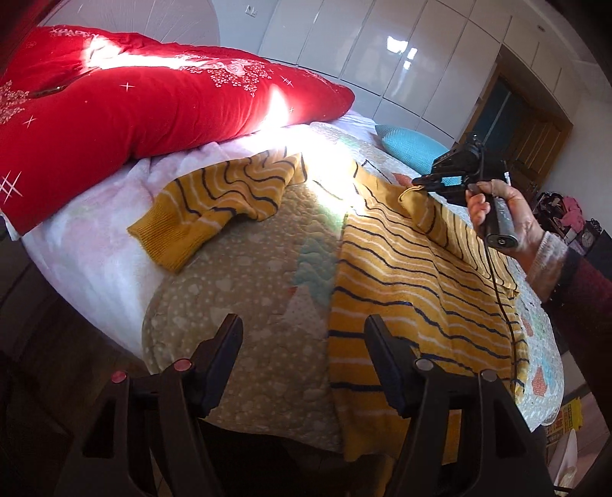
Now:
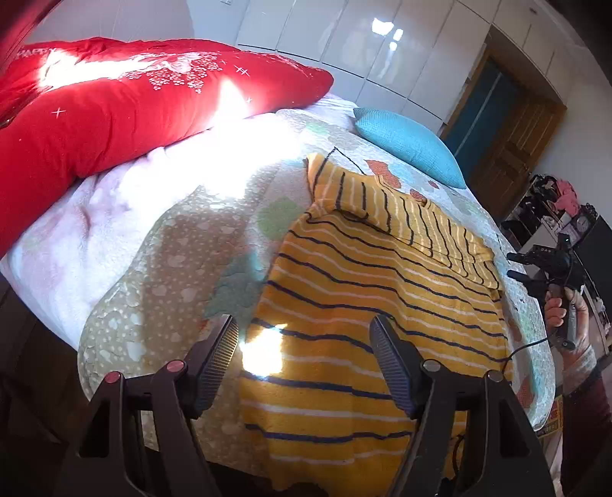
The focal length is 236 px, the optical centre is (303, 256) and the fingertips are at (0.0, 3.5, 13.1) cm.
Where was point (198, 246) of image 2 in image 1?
[273, 227]
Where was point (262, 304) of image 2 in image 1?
[341, 276]
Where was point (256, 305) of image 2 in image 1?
[335, 278]
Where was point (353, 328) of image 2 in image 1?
[412, 299]
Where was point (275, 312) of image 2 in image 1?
[352, 283]
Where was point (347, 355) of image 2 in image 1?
[414, 317]
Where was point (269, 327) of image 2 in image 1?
[350, 294]
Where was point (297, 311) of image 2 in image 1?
[367, 284]
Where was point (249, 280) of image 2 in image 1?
[324, 259]
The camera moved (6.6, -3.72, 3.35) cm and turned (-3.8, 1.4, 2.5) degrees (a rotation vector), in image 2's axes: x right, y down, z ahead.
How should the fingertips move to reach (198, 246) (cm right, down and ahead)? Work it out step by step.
In image 1: (273, 227)
Lens distortion: too large to triangulate
Depth ≈ 22.2 cm
Right of the camera ≈ -10.7 cm
Down from the camera ≈ -1.0 cm
From the fingertips = (right, down, depth) - fingertips = (-10.7, -1.0, 22.2) - (0.0, 3.5, 13.1) = (-10.7, -4.5, 9.1) cm
Between the fingers? no
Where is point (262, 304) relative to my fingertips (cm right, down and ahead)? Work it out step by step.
In image 1: (341, 276)
Lens distortion: small
With the camera's turn undone = (341, 276) rotated by (3.8, -1.4, -2.5) degrees = (335, 259)
Parallax in x = 335 - 262 = 73 px
Pixels from centre = 335 - 303 = 32 px
Depth = (focal length * move right - pixels from centre * move ahead) / parallax = (236 * 6.6 - 32 * 3.35) / 73 = (1557.6 - 107.2) / 73 = 1450.4 / 73 = 19.9 cm
Right of the camera ≈ -3.6 cm
Down from the camera ≈ 4.2 cm
From the fingertips = (right, down, depth) - fingertips = (-3.6, 4.2, 19.9) - (0.0, 3.5, 13.1) = (-3.6, 0.7, 6.8) cm
Between the fingers? no
